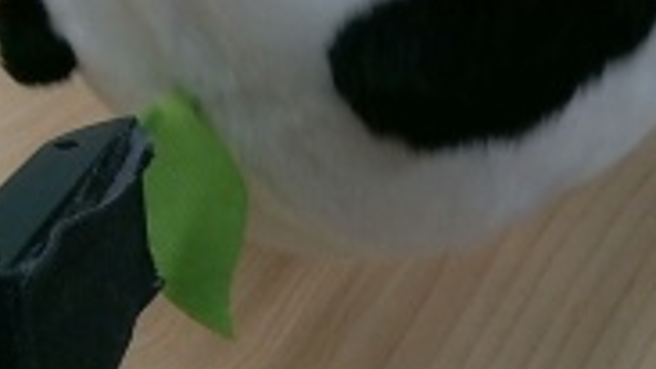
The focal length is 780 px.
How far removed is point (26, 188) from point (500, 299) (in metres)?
0.159

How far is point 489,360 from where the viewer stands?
20.4 cm

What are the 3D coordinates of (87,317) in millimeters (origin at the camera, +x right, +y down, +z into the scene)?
(-24, 13, 79)

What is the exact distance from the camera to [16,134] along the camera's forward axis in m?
0.231

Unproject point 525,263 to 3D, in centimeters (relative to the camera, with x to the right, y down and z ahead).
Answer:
(5.7, 2.3, 22.5)

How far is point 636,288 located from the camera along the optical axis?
0.224 m

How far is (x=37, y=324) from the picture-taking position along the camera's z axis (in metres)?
0.070

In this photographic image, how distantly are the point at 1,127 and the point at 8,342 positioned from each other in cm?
18.0

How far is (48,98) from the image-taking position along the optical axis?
9.51 inches

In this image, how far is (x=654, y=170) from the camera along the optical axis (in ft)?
0.831

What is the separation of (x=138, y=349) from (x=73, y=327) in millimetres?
124

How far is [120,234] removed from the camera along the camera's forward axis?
0.086 meters

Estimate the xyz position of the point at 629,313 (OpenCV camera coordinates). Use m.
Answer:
(0.085, 0.036, 0.219)

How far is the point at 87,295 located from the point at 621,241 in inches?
7.57

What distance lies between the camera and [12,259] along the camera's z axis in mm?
69

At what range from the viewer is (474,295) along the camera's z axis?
0.711 feet
